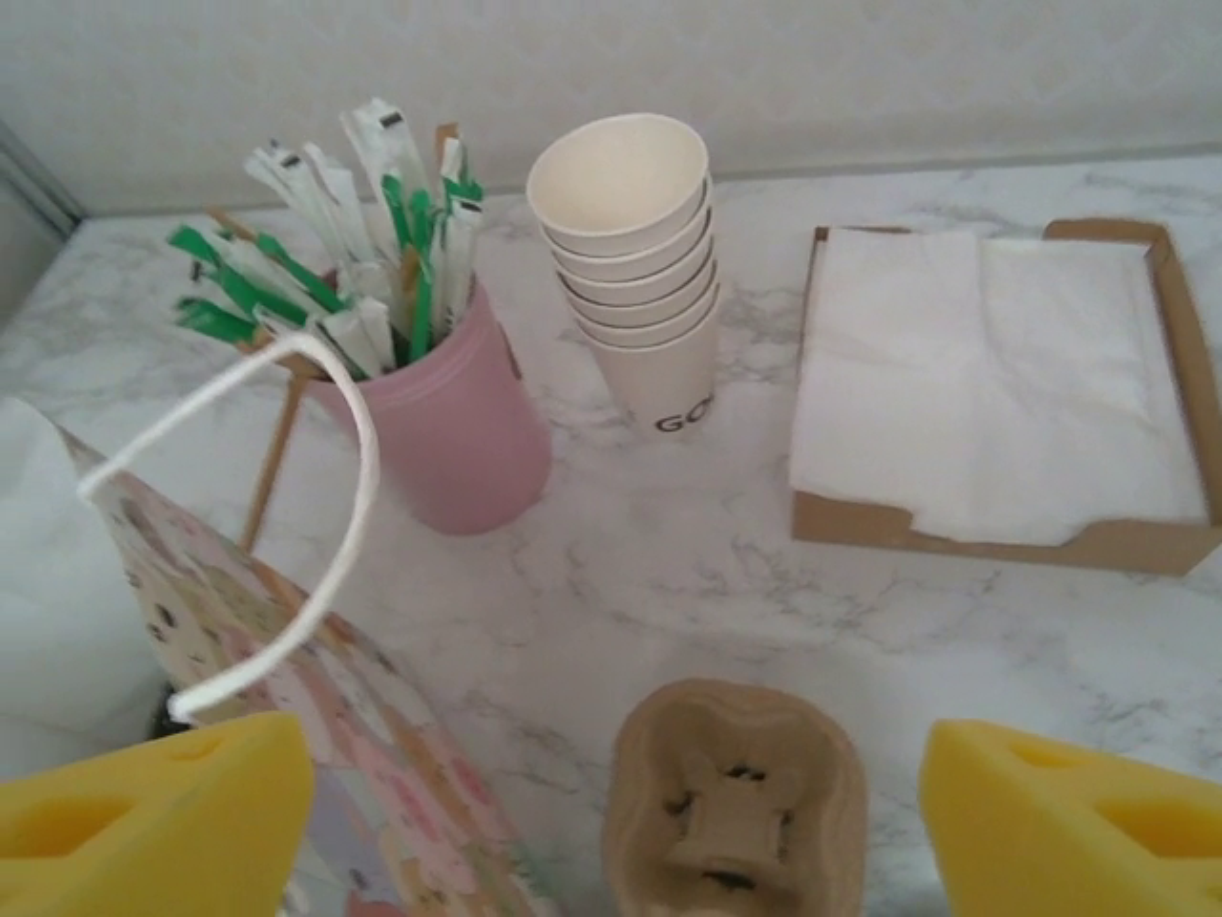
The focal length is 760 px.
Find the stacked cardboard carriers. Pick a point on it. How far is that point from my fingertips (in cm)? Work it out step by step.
Where the fingertips would meet: at (614, 750), depth ~ 9.3 cm
Stacked cardboard carriers: at (734, 810), depth ~ 34.5 cm
Forward = object depth - fingertip depth = 34.5 - 9.3 = 25.2 cm
Right of the fingertips ~ 5.6 cm
Down from the fingertips ~ 12.4 cm
Straight-line distance = sqrt(forward**2 + right**2 + down**2) = sqrt(25.2**2 + 5.6**2 + 12.4**2) = 28.6 cm
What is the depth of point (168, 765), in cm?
7.6
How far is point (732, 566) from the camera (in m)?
0.446
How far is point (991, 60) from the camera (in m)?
0.543
